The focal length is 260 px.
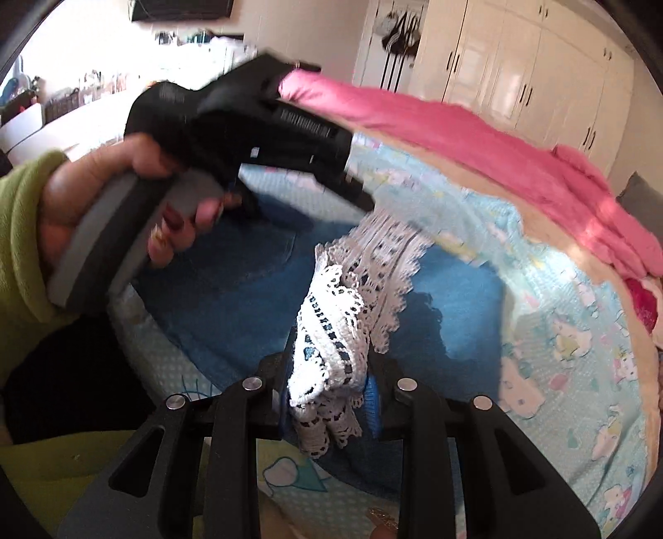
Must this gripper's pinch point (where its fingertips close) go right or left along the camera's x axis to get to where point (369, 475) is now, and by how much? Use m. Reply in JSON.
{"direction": "right", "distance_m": 0.021}

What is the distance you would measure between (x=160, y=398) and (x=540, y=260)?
1.720ft

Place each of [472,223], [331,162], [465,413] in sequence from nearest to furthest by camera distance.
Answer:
[465,413] → [331,162] → [472,223]

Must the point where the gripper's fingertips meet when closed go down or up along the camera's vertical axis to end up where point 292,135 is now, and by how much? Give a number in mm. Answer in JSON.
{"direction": "up", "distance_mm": 108}

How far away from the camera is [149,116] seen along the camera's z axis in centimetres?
8.3

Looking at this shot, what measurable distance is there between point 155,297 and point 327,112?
2.764 ft

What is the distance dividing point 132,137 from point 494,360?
0.283 metres

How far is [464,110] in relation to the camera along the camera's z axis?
920mm

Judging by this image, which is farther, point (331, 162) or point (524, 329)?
point (524, 329)

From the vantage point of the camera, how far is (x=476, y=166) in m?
0.611

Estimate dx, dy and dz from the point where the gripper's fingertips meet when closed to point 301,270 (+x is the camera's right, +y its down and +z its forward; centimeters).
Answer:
(-2.2, -3.8, 6.4)

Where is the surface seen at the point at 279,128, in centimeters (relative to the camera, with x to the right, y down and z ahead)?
(-2.5, -7.3, 11.3)

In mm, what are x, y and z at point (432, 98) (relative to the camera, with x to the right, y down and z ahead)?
(1079, -1819, 2030)

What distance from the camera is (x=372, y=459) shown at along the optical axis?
10.9cm

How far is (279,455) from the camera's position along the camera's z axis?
117mm

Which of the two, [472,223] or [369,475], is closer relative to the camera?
[369,475]

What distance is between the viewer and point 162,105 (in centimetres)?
8.4

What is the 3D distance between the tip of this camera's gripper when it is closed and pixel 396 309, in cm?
4.9

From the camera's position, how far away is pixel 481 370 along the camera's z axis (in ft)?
0.495

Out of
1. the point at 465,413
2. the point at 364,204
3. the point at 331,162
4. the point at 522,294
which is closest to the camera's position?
the point at 465,413

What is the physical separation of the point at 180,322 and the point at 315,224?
0.151m

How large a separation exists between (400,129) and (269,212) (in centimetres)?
63.0

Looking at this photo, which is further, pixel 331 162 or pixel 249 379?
pixel 331 162

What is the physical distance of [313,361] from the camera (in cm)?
8.7

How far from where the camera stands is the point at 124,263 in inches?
3.85

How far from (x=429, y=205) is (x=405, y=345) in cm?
26.4

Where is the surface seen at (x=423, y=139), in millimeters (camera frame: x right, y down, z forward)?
(282, -394, 645)
